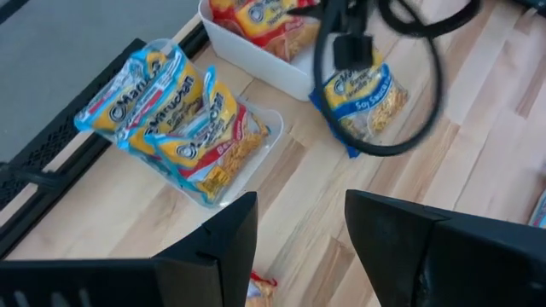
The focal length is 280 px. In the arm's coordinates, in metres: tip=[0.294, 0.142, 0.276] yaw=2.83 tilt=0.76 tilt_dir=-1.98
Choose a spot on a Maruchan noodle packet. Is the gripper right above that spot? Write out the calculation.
Maruchan noodle packet: pixel (367, 96)
Spot straight below the gripper: (266, 254)
Gap right in the picture ~ 0.133 m
Gap up in the picture ~ 0.198 m
Picture right, in the arm's axes = (cos(yaw), sin(yaw)) = (cos(2.83), sin(2.83)) = (-0.952, 0.307)
Picture up, in the arm's axes = (-sin(yaw), cos(yaw)) = (-0.307, -0.952)
Move = gap right * picture right + gap up * picture up = 0.133 * (-0.952, 0.307) + 0.198 * (-0.307, -0.952) = (-0.187, -0.148) m
New position = tip + move = (0.294, 0.142) + (-0.187, -0.148) = (0.107, -0.006) m
Length of the move = sqrt((-0.187)**2 + (-0.148)**2) = 0.238 m
Lined up (within 0.02 m)? 0.238 >= 0.02, so no
